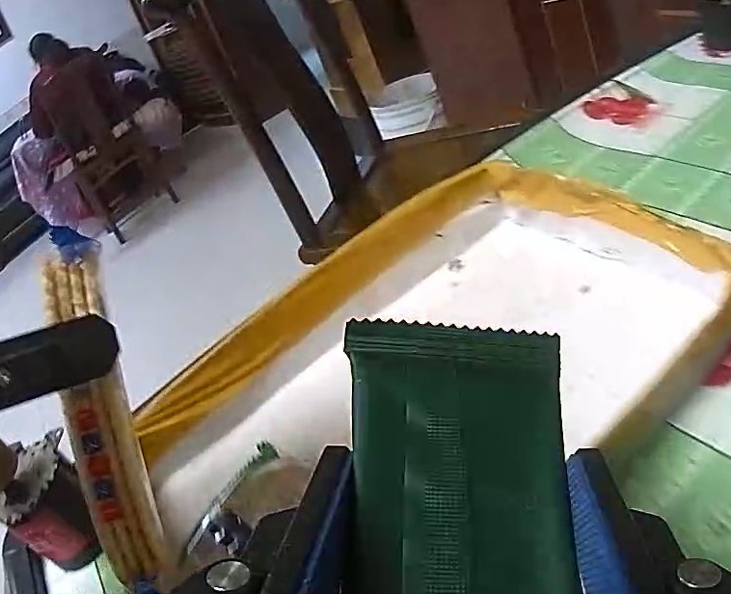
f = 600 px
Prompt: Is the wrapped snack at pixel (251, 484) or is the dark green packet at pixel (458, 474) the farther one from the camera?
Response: The wrapped snack.

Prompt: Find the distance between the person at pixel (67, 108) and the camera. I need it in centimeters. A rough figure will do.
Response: 266 centimeters.

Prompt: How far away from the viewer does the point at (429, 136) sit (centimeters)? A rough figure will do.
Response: 124 centimeters.

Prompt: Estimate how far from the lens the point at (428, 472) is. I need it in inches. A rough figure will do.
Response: 4 inches.

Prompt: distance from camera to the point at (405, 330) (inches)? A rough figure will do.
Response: 6 inches.

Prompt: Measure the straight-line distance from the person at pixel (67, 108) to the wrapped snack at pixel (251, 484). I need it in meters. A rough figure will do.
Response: 3.01 meters.

